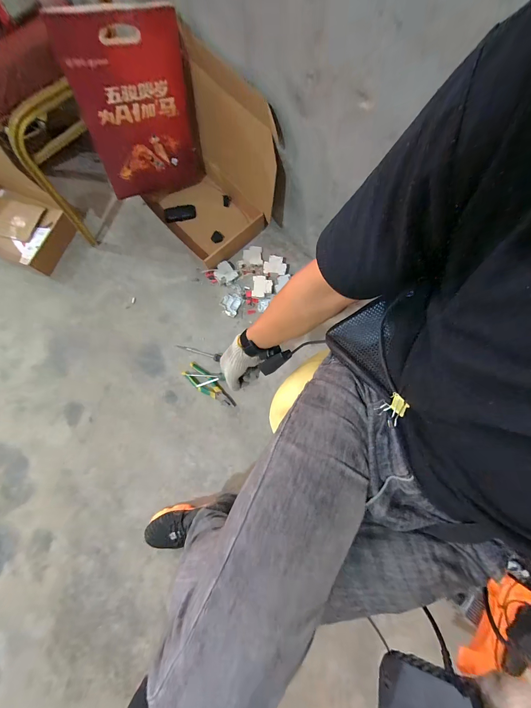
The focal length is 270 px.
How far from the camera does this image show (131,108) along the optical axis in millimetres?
753

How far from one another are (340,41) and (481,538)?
69.8 centimetres

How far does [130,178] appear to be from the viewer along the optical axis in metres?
0.923

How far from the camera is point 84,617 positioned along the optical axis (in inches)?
28.60

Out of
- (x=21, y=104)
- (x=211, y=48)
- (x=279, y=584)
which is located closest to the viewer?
(x=279, y=584)

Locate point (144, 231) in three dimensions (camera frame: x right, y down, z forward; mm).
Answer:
(-445, -457, 1017)

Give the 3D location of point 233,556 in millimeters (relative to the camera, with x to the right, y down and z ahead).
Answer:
(-30, 194, 263)

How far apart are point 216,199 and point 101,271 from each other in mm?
499

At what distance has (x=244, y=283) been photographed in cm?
96.5

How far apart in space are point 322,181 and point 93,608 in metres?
1.255

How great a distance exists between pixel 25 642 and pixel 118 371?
741 millimetres

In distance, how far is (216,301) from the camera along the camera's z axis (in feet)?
3.165

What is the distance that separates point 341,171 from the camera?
1.934ft

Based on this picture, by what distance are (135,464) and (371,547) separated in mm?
715

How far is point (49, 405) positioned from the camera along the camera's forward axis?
0.867 meters

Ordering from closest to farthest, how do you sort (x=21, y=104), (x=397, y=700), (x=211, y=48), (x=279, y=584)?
(x=279, y=584), (x=397, y=700), (x=211, y=48), (x=21, y=104)

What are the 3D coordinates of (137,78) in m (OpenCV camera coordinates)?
(-0.351, -0.761, 0.757)

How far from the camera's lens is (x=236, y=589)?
238mm

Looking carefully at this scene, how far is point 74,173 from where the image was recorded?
112.6cm

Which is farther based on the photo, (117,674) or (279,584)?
(117,674)

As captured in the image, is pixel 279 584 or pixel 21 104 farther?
pixel 21 104

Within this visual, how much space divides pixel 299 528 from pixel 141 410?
0.728 m

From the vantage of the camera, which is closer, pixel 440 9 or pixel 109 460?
pixel 440 9
